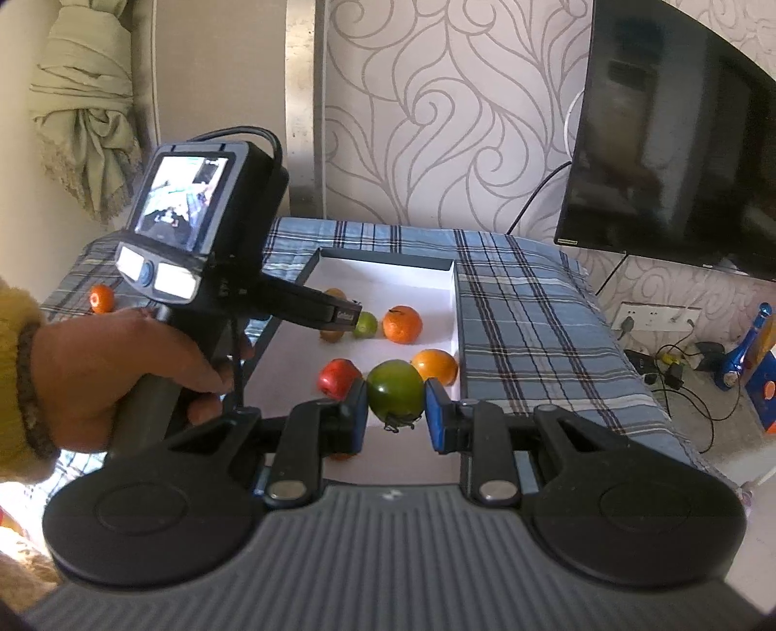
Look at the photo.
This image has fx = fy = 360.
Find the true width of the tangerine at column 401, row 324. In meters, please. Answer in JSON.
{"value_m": 0.040}
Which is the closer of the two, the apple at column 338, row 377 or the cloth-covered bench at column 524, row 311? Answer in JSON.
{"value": "apple"}
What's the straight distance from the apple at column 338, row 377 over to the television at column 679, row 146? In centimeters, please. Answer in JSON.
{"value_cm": 72.2}
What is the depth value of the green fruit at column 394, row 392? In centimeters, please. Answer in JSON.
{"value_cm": 13.4}
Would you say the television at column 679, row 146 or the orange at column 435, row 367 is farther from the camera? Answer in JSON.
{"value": "television"}
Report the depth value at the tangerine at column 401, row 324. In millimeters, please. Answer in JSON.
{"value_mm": 340}
